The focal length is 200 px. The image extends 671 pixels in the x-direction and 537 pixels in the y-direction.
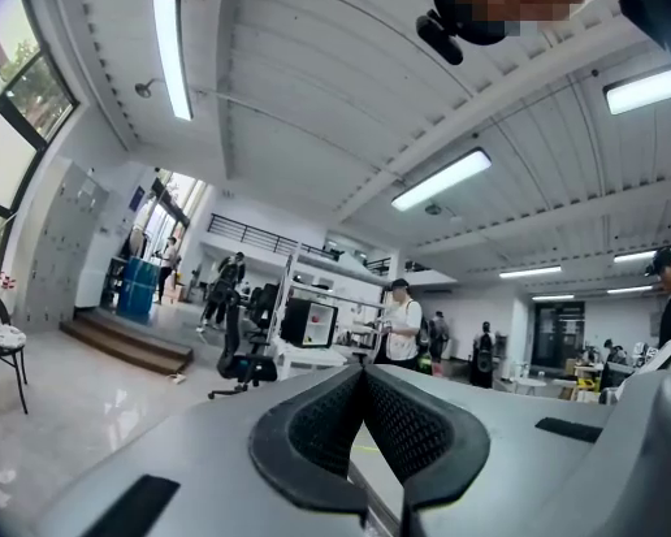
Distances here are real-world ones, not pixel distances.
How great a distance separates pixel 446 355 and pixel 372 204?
4825 mm

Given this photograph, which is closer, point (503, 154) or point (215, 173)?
point (503, 154)

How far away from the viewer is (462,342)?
4.656 metres

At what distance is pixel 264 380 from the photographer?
1646mm

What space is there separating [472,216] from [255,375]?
10.794 ft

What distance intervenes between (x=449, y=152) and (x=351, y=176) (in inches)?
46.90

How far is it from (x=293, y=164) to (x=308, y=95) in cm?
103.3

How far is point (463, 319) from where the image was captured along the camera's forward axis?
4.779 metres

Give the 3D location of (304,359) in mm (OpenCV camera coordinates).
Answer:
(-273, 782, 1603)

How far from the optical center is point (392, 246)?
3641 mm

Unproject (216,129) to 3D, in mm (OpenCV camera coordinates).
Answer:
(-1287, -1457, 1685)

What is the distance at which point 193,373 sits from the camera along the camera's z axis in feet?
6.212

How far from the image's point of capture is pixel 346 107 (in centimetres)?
143.0

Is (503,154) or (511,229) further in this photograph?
(511,229)

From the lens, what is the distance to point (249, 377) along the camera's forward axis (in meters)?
1.556

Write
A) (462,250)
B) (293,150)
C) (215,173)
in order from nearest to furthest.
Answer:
(293,150) < (215,173) < (462,250)

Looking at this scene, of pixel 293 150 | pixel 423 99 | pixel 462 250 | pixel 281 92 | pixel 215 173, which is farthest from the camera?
pixel 462 250

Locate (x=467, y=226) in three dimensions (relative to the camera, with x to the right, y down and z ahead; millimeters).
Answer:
(2066, -669, 2659)

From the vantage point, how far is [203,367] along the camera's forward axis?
2.142m

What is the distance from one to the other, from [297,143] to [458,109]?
64.66 inches

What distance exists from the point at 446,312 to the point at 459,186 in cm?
436.6

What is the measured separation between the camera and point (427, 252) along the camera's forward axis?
361.6 cm

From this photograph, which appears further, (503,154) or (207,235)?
(207,235)
